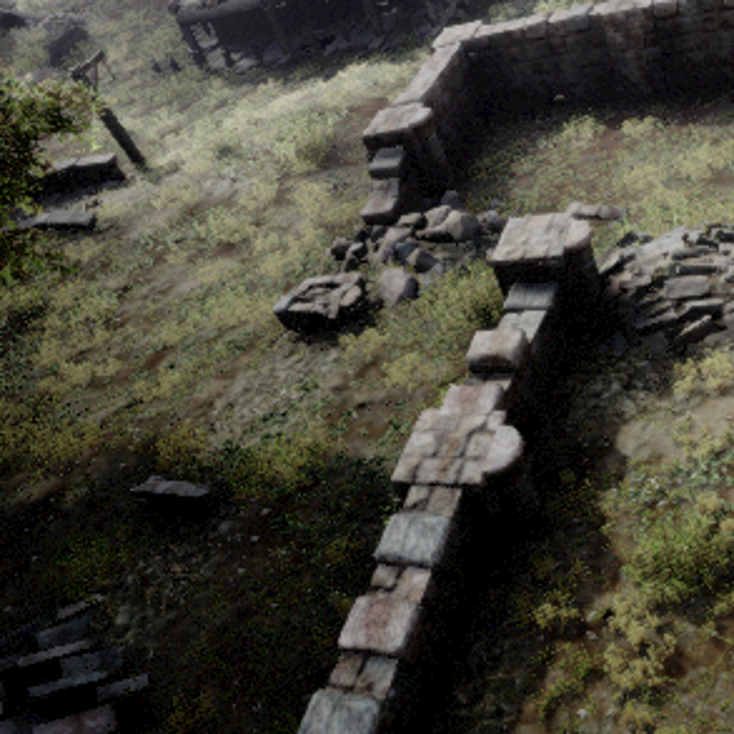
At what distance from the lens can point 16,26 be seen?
42.9 m

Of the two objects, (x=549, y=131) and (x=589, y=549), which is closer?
(x=589, y=549)

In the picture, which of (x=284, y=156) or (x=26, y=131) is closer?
(x=26, y=131)

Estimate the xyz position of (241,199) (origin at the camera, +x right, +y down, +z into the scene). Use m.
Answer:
(-3.15, -4.53, 22.38)

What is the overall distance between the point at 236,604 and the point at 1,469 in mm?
6997

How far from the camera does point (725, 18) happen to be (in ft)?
59.9

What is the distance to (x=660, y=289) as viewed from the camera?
43.6 feet

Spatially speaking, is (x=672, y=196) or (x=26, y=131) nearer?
(x=26, y=131)

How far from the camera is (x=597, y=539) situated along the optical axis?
10152mm

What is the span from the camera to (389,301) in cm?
1628

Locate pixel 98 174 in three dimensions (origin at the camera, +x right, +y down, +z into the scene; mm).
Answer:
(-7723, -5833, 25906)

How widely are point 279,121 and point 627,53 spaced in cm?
1093

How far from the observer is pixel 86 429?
16202 millimetres

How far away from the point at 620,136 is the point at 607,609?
45.0ft

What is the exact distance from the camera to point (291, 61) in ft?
106

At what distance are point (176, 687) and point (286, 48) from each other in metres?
26.8

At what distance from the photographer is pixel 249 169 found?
928 inches

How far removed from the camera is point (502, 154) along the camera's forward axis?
20533 mm

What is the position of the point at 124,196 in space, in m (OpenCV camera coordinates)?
(-6.50, -4.80, 24.00)

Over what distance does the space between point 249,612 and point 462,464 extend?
12.4 ft

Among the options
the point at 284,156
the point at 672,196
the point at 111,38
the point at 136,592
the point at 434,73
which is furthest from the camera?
the point at 111,38

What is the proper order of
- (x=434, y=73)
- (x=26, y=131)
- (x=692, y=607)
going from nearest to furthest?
(x=692, y=607), (x=26, y=131), (x=434, y=73)

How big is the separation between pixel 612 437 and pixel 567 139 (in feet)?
35.8
